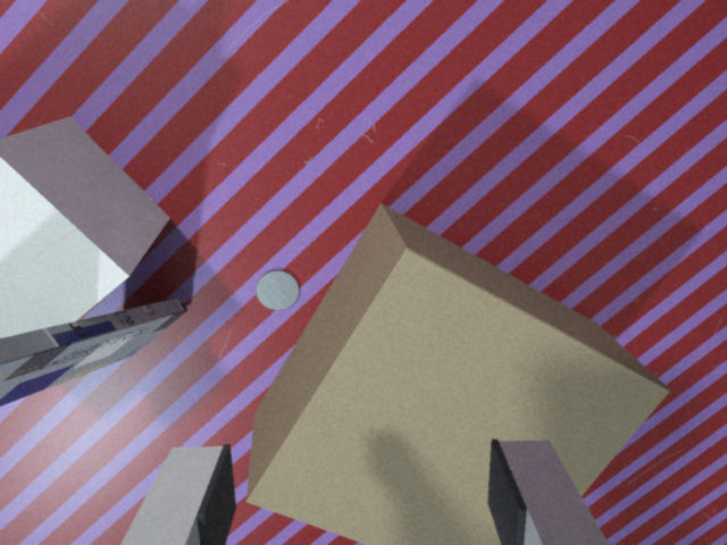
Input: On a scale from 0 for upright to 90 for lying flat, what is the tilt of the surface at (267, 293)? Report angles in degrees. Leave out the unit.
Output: 90
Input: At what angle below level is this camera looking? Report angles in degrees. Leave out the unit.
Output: 67
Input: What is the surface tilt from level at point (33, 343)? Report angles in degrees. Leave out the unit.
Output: 90
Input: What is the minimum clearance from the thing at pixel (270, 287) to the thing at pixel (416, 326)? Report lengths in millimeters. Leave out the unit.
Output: 13
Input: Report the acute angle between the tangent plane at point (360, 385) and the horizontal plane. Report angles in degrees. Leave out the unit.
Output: 0
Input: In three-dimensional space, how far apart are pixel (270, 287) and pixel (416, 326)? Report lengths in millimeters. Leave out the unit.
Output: 101
